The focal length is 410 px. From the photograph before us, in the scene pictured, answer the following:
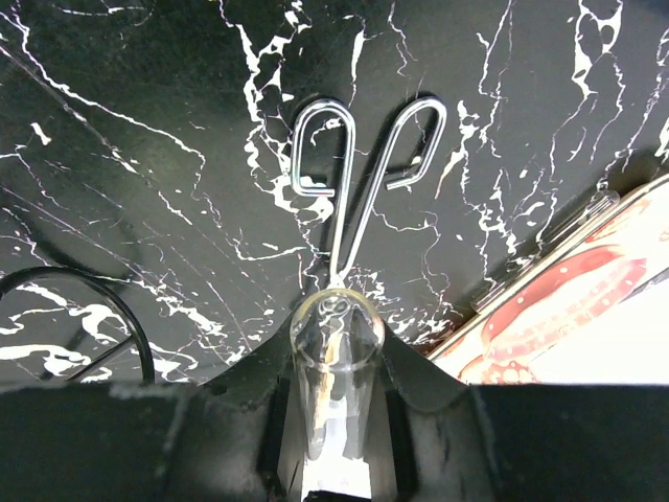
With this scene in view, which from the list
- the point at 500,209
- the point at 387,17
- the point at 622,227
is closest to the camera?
the point at 387,17

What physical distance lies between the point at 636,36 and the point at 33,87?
268 millimetres

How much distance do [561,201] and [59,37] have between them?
0.316m

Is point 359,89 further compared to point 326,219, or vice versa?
point 326,219

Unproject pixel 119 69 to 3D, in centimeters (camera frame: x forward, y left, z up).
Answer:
(13.3, 7.2, 6.1)

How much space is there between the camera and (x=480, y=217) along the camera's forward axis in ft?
0.927

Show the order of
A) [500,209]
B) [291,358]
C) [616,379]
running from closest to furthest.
1. [291,358]
2. [500,209]
3. [616,379]

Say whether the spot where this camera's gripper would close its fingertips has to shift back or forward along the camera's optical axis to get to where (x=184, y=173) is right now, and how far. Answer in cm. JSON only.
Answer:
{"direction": "forward", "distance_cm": 2.2}

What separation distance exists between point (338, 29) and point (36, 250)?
0.502 feet

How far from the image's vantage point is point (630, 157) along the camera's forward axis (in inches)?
11.69

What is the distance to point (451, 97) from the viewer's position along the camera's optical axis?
7.62 inches

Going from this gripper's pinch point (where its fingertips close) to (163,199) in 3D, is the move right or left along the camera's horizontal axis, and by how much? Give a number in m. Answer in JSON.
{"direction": "left", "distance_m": 0.074}

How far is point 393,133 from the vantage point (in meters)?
0.192

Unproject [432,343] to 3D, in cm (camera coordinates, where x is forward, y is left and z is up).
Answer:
(43.6, -10.0, -9.4)

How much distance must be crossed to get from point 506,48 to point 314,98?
0.093 metres

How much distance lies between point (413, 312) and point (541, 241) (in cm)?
12.6

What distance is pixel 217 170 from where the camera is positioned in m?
0.176

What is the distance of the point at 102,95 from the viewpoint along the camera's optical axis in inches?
5.39

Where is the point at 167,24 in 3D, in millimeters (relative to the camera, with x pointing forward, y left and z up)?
(129, 54, 73)

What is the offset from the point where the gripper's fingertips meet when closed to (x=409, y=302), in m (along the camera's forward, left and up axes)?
(0.192, -0.060, -0.020)

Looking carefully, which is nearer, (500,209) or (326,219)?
(326,219)

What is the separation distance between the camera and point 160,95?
144 millimetres

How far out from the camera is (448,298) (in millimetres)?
366

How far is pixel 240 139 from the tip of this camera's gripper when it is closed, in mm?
80

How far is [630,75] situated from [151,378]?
1.009 ft

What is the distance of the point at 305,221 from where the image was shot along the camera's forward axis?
22.1 centimetres

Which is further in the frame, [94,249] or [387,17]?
[94,249]
